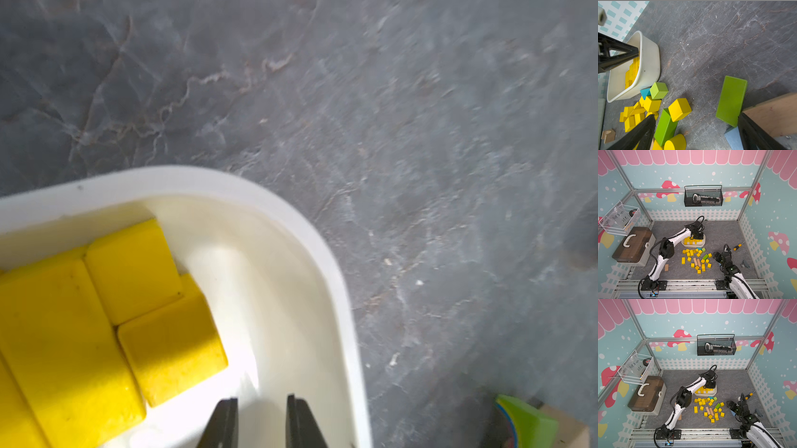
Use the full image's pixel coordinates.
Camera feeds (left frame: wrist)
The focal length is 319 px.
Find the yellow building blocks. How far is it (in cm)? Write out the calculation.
Position in the image: (55, 352)
Endpoints: (24, 266), (110, 439)
Apparent size = √((110 − 24)² + (439 − 266)²) = 193 px
Actual size ≈ 5.9 cm
Depth = focal length × actual size / apparent size = 319 × 5.9 / 193 = 9.8 cm
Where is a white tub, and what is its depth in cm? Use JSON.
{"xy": [322, 267], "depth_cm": 8.8}
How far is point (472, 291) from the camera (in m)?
0.21
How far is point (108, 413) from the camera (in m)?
0.10
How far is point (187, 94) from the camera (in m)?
0.13
